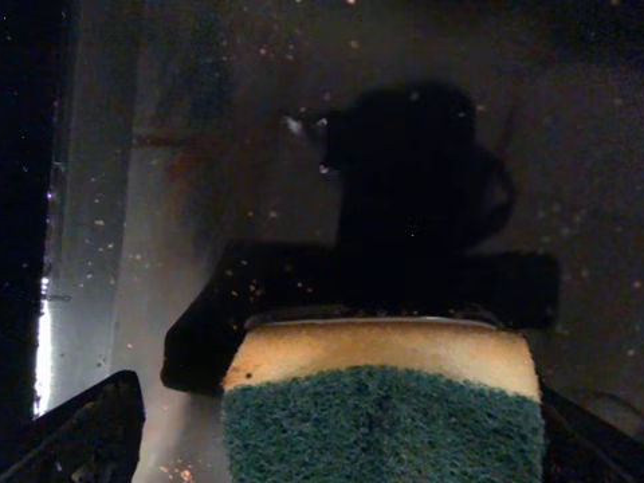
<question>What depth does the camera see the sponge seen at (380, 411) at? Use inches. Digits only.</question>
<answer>3.2</answer>
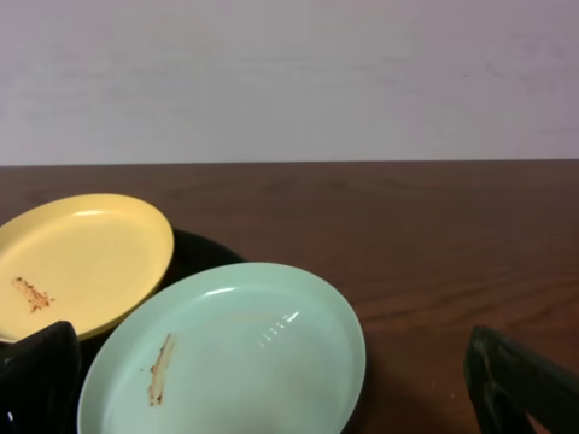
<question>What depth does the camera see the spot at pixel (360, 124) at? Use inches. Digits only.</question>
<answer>24.2</answer>
